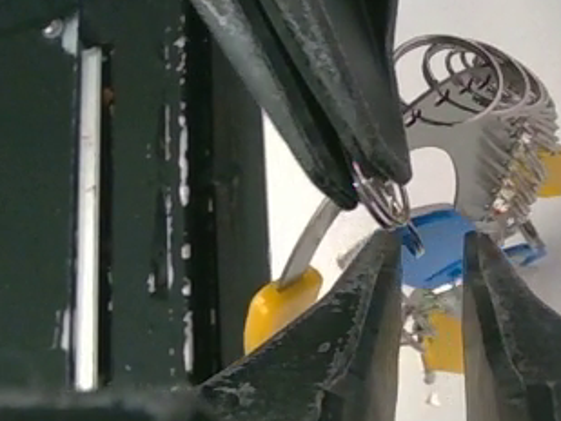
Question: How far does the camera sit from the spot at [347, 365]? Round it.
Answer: 9 centimeters

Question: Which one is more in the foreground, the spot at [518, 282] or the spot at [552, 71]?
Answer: the spot at [518, 282]

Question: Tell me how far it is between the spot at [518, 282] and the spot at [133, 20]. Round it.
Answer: 36 centimeters

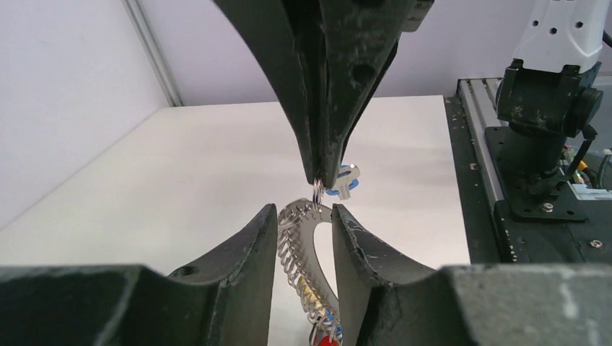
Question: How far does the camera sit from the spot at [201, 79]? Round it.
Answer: 81 centimeters

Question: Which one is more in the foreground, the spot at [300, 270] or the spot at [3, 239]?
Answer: the spot at [300, 270]

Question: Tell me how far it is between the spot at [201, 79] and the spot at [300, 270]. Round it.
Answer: 75 centimeters

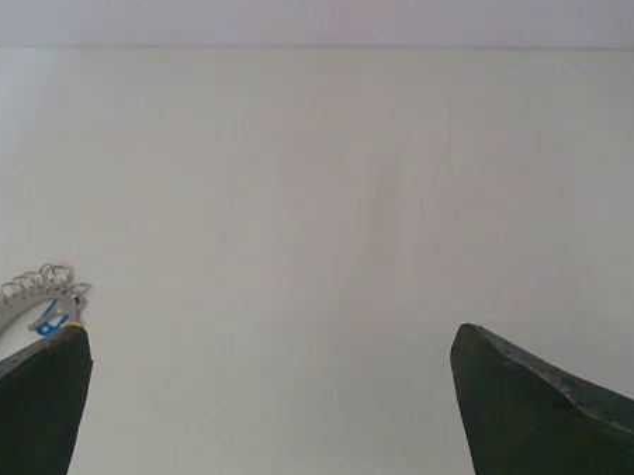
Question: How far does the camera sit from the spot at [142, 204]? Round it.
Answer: 59 centimeters

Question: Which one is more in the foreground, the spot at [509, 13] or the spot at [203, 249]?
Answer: the spot at [203, 249]

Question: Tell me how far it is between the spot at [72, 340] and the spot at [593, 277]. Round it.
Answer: 47 centimeters

